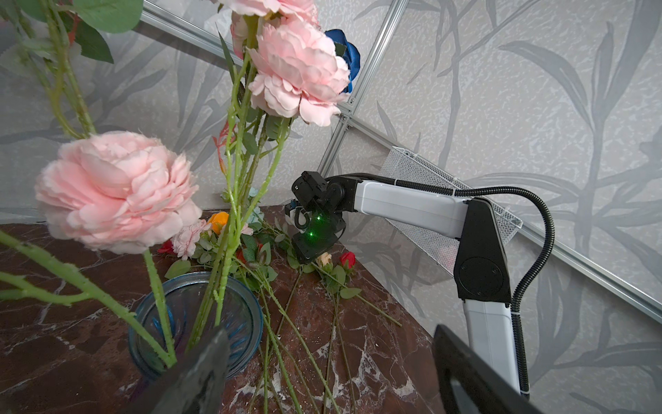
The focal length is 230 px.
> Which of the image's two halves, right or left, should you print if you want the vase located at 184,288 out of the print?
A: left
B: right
B
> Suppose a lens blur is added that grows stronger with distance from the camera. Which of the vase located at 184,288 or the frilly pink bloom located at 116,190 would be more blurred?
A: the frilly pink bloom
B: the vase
B
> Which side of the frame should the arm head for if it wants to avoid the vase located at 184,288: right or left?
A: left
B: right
B
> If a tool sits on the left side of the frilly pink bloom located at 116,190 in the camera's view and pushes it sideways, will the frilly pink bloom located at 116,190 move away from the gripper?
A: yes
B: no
B
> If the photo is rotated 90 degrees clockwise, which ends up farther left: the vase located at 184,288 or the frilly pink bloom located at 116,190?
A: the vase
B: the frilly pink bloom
A
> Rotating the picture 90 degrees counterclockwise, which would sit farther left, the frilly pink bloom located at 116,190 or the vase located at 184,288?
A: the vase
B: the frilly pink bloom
B
